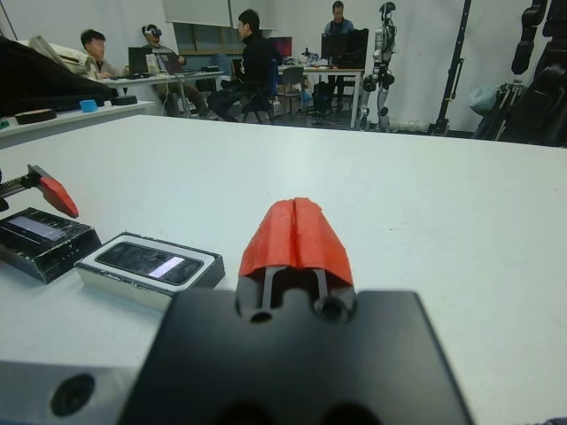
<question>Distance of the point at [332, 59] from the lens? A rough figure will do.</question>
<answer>9 feet</answer>
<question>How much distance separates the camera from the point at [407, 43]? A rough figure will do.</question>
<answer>9 feet</answer>
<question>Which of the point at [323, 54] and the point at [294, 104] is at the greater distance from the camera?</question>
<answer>The point at [294, 104]</answer>
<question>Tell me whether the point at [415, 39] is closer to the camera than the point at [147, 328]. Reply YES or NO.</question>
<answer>NO</answer>
